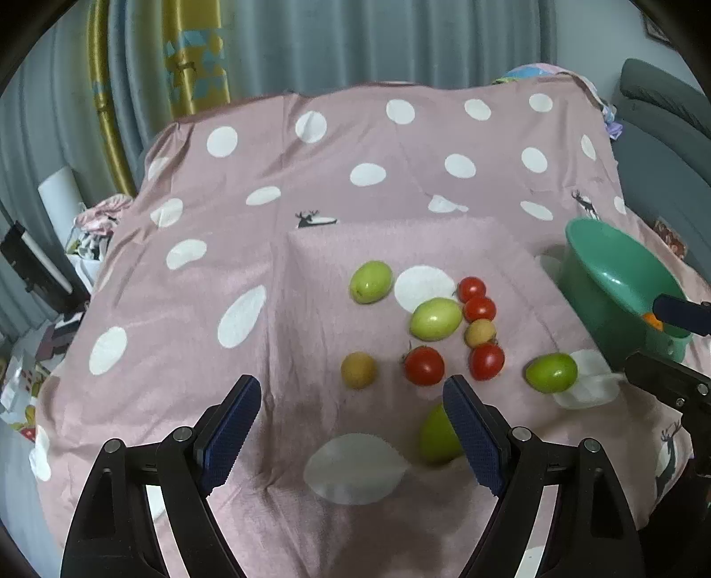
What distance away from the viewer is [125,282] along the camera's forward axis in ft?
1.023

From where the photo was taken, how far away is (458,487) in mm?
120

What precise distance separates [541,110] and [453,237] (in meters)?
0.553

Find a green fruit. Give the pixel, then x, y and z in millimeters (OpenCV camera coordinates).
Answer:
(437, 439), at (51, 82, 147)

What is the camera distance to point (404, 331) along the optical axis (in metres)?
0.244

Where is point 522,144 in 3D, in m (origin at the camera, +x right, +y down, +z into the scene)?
(0.399, -0.374, 0.474)

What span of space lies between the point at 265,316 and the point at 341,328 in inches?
2.72

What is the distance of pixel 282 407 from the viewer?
0.593 feet

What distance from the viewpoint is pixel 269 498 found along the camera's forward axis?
123 mm

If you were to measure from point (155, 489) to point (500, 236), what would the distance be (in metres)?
0.442

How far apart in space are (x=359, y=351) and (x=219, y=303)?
16.3cm

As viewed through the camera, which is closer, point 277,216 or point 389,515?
point 389,515

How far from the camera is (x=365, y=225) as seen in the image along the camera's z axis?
12.69 inches

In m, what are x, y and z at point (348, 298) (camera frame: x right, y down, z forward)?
(-0.005, -0.005, 0.274)

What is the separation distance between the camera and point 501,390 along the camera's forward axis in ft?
0.627

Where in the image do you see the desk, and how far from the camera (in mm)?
(274, 276), 263 mm

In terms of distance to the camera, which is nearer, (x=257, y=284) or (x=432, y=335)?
(x=432, y=335)

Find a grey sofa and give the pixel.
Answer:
[666,112]

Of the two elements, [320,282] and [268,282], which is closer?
[268,282]

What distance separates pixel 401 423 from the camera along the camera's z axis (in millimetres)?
184
